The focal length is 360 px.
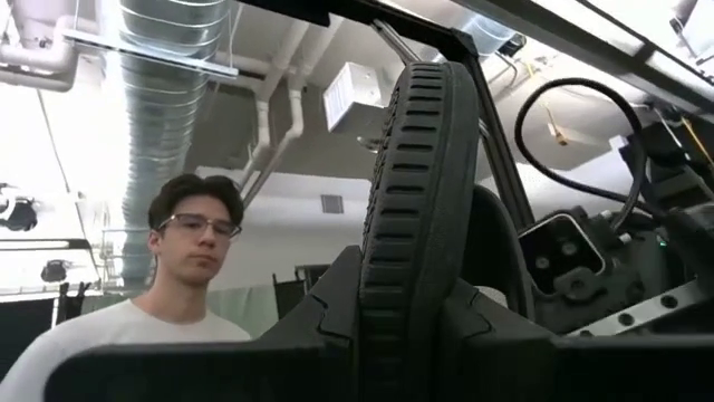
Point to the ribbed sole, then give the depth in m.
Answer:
[415,257], 0.073 m

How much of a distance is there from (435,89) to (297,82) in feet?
9.46

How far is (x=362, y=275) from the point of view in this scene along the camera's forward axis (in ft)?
0.24

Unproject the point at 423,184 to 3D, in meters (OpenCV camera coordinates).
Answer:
(0.014, -0.003, 0.076)

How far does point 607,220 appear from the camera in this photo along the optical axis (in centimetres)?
22.0

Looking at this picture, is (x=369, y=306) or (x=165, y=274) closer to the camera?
(x=369, y=306)

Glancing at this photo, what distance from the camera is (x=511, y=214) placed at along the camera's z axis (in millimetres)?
595

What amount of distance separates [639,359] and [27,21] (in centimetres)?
252.5

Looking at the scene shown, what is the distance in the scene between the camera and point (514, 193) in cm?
60.6

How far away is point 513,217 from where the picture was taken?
0.59m

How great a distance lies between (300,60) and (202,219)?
7.389 feet

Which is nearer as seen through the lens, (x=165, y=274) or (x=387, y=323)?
(x=387, y=323)

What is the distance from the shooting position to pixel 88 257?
11.334 feet

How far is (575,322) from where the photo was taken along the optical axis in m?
0.19

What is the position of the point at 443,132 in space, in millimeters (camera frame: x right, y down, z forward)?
(19, -15, 80)

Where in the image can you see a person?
[191,278]

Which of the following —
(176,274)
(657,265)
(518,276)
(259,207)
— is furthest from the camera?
(259,207)

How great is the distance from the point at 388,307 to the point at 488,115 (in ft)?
2.23

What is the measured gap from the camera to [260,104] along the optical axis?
111.98 inches
